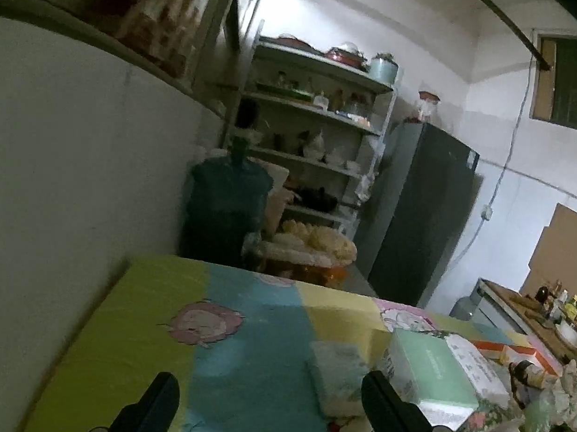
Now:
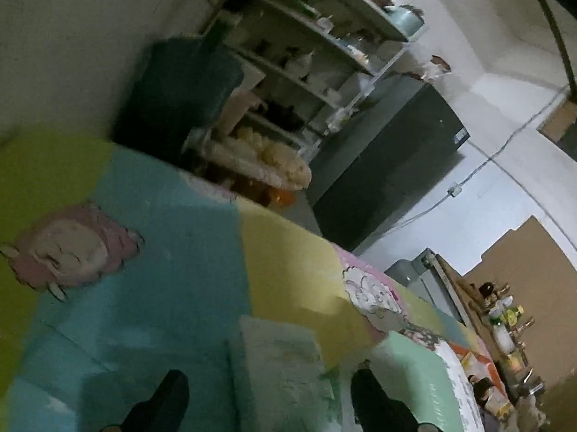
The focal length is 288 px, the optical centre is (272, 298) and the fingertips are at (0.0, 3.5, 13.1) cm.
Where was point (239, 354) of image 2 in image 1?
[312, 360]
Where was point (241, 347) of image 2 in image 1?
[313, 356]
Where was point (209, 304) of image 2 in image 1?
[291, 341]
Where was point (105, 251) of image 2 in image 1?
[224, 323]
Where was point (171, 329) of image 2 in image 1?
[272, 355]
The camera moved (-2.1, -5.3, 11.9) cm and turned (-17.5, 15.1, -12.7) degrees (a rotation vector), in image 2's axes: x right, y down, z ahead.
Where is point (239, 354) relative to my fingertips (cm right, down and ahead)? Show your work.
Same point in image 1: (312, 360)
Lens distortion: small
Without the rotation = (312, 360) rotated by (17.5, -15.1, 12.7) degrees = (231, 270)
Disparity in y = 270 − 354 = -84 px
Pixels from centre = 270 − 298 = -28 px
Depth = (focal length × move down − pixels from centre × move ahead) ÷ disparity = (288 × (-5.3) − (-28) × 11.9) ÷ (-84) = (-1526.4 − (-333.2)) ÷ (-84) = -1193.2 ÷ (-84) = 14.2 cm
Right of the camera = (x − centre x) × depth ÷ focal length = (239 − 272) × 14.2 ÷ 288 = -1.6 cm
Down from the camera = (y − centre y) × depth ÷ focal length = (354 − 298) × 14.2 ÷ 288 = 2.8 cm
From the fingertips = (right, down, depth) − fingertips = (-1.6, 2.8, 14.2) − (0.0, 3.5, 13.1) = (-1.6, -0.7, 1.1) cm
Would the fingertips close on that exact spot? maybe
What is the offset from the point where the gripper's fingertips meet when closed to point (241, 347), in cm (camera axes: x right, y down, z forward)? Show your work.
Same point in image 1: (313, 356)
Lens distortion: small
Without the rotation = (313, 356) rotated by (17.5, -15.1, 12.7) degrees = (233, 266)
Disparity in y = 266 − 347 = -81 px
Pixels from centre = 266 − 298 = -32 px
Depth = (focal length × move down − pixels from centre × move ahead) ÷ disparity = (288 × (-5.3) − (-32) × 11.9) ÷ (-81) = (-1526.4 − (-380.8)) ÷ (-81) = -1145.6 ÷ (-81) = 14.1 cm
Right of the camera = (x − centre x) × depth ÷ focal length = (241 − 272) × 14.1 ÷ 288 = -1.5 cm
Down from the camera = (y − centre y) × depth ÷ focal length = (347 − 298) × 14.1 ÷ 288 = 2.4 cm
From the fingertips = (right, down, depth) − fingertips = (-1.5, 2.4, 14.1) − (0.0, 3.5, 13.1) = (-1.5, -1.1, 1.0) cm
Would the fingertips close on that exact spot? maybe
